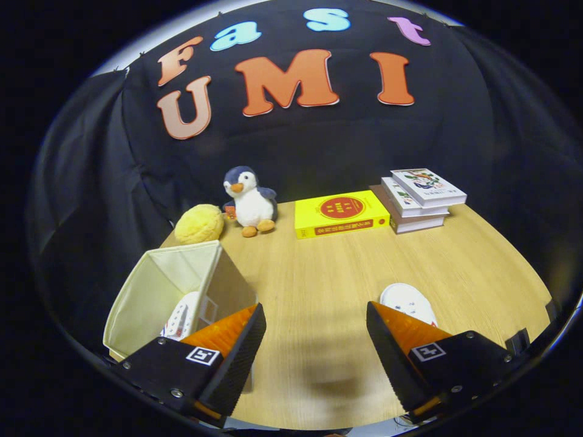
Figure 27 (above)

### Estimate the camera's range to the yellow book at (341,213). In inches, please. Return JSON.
{"value_in": 21.0}

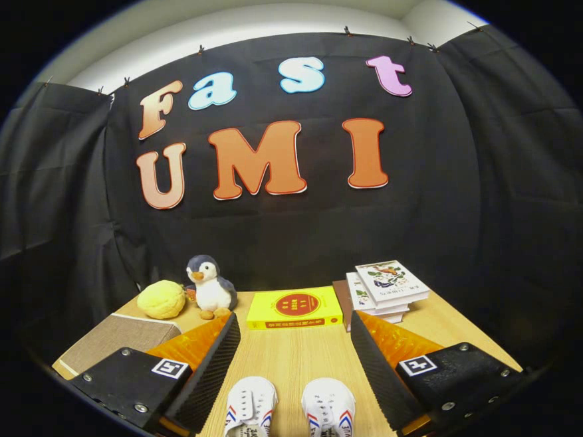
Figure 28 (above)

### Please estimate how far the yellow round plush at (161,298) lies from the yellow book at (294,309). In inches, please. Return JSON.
{"value_in": 16.1}

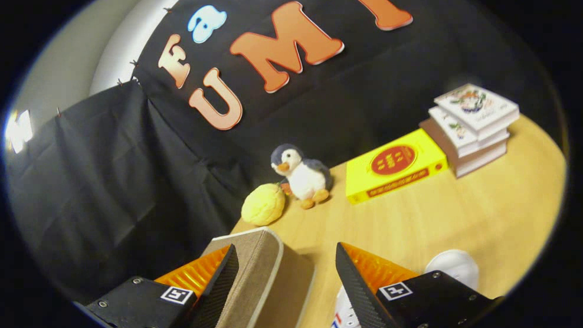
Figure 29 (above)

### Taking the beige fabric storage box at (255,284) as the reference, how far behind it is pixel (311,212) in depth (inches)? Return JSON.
{"value_in": 12.7}

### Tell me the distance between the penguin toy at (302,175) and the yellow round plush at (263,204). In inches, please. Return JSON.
{"value_in": 6.8}

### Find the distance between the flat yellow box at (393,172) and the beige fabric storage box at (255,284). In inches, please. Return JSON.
{"value_in": 15.9}

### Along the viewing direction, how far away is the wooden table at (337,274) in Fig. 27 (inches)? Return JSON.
{"value_in": 15.5}

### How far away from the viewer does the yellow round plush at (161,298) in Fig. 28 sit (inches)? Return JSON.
{"value_in": 21.4}

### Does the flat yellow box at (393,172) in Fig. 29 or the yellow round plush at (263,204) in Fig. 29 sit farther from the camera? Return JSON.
{"value": "yellow round plush"}

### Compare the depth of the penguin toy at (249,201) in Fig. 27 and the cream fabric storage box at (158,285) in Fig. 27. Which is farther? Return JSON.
{"value": "penguin toy"}

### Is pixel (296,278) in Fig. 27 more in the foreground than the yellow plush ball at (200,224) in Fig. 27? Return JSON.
{"value": true}

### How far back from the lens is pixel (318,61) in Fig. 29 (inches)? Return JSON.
{"value_in": 23.4}

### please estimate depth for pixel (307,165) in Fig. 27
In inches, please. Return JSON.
{"value_in": 30.0}

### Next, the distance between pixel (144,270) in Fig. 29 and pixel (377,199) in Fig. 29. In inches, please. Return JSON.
{"value_in": 45.2}

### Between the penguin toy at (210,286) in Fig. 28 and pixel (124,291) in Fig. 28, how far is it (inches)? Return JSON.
{"value_in": 30.4}

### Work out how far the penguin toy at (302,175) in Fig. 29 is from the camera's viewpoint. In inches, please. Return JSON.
{"value_in": 22.8}

